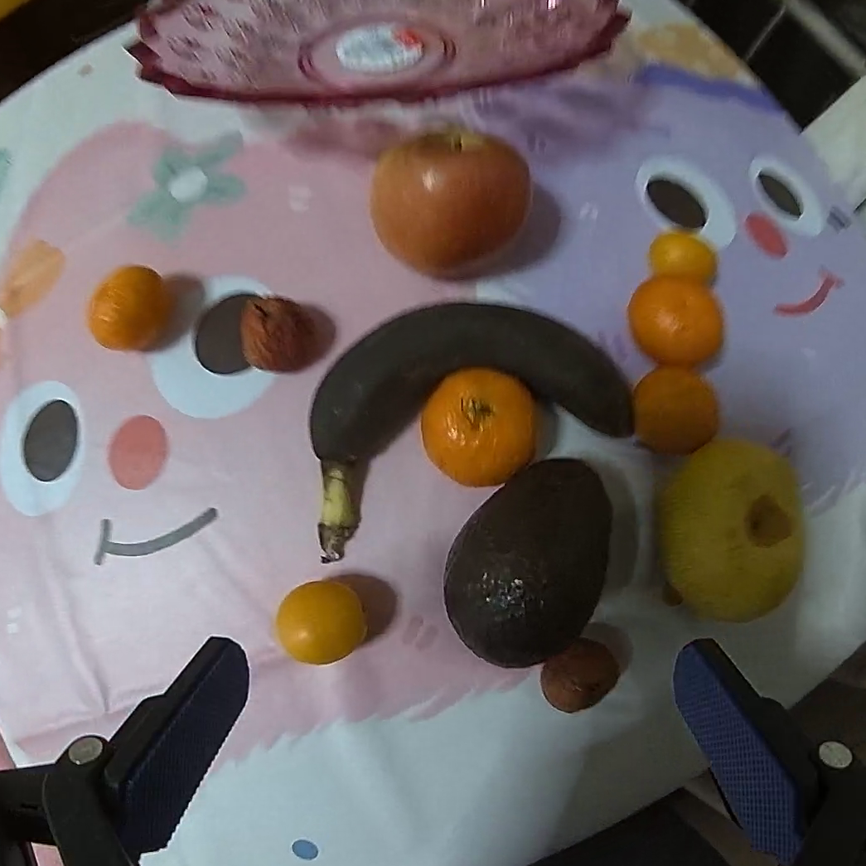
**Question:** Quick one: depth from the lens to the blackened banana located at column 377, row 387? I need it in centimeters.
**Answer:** 18.8 centimeters, roughly.

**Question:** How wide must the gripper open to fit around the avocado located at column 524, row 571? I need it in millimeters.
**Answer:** Approximately 75 millimeters.

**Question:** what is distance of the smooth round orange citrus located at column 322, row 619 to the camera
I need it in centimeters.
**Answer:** Maybe 18.1 centimeters.

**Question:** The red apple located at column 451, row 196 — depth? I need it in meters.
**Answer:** Estimated at 0.167 meters.

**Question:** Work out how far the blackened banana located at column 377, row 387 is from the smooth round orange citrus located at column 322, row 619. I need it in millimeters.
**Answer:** approx 89 millimeters

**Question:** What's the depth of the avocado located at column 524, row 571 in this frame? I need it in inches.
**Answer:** It's roughly 6.5 inches from the lens.

